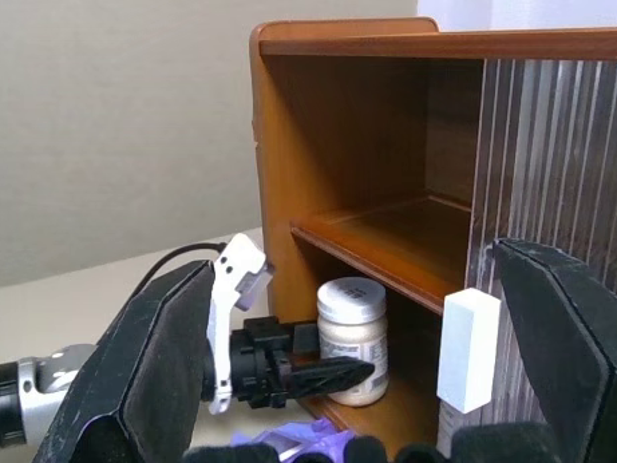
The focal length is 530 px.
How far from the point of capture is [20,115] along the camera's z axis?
0.706 meters

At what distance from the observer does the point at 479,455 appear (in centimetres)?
6.1

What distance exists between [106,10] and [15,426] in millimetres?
602

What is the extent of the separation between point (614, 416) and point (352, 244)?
0.312 metres

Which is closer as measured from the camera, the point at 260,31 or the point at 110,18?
the point at 260,31

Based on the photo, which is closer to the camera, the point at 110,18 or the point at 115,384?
the point at 115,384

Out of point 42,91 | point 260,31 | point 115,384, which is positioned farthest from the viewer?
point 42,91

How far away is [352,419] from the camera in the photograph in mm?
388

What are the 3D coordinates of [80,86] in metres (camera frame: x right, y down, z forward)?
(-0.324, -0.206, 0.731)

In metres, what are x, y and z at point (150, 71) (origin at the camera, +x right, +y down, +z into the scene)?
(-0.235, -0.237, 0.768)

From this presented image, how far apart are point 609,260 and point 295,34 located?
0.263 m

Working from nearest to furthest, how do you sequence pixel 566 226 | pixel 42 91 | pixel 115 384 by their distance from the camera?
pixel 115 384 → pixel 566 226 → pixel 42 91

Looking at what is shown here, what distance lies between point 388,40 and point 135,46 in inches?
23.15

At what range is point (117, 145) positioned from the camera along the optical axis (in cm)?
77.8

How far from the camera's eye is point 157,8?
0.746 m

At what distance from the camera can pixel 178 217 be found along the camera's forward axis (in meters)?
0.855

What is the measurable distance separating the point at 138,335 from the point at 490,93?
0.690 feet

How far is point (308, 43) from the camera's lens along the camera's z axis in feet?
1.083

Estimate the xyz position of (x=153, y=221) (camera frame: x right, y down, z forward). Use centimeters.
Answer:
(-25.1, -1.6, 83.8)

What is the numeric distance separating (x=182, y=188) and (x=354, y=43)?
598 mm

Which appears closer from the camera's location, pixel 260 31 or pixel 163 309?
pixel 163 309

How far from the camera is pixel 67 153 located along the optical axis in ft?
2.457

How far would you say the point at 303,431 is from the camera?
1.198 feet
